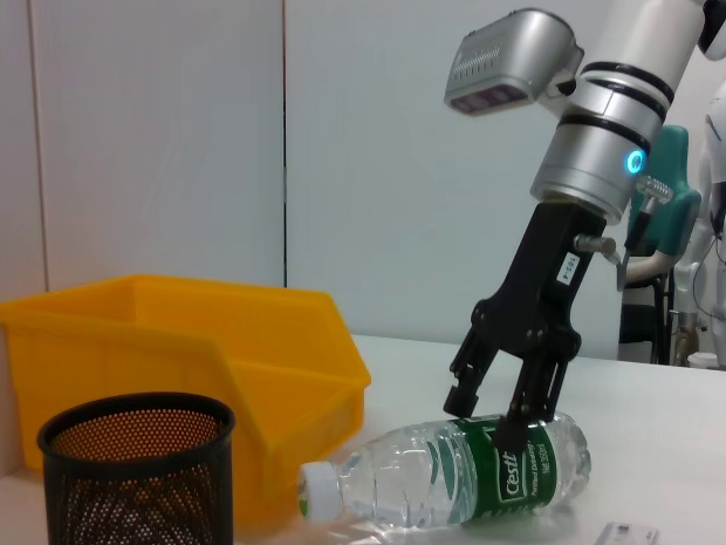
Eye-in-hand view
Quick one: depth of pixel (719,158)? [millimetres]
1783 mm
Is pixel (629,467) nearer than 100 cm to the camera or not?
Yep
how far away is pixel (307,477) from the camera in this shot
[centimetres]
38.9 cm
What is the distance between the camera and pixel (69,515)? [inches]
11.1 in
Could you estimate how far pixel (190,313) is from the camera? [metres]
0.552 m
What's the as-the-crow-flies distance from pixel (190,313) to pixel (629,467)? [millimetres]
343 mm
